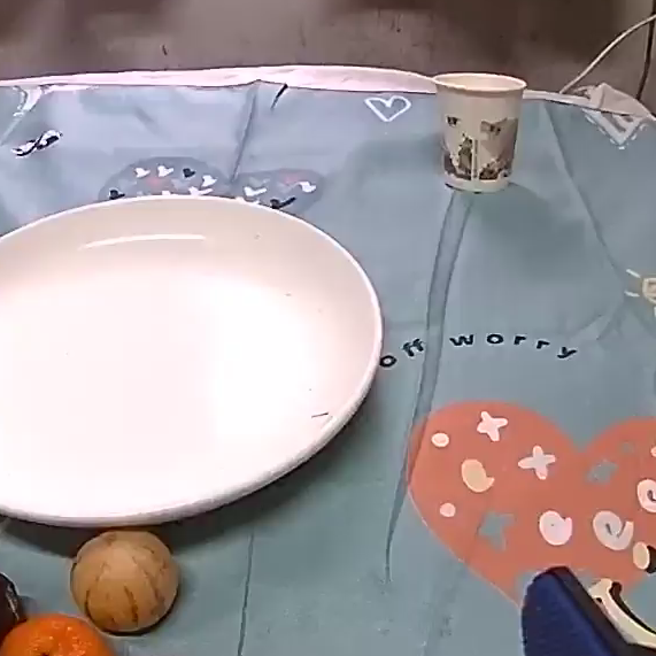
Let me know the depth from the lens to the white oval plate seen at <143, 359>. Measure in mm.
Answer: 375 mm
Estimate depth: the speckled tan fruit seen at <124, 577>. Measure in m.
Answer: 0.252 m
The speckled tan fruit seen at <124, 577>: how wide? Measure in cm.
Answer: 4.1 cm
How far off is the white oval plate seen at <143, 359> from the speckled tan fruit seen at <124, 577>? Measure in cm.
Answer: 14.9 cm
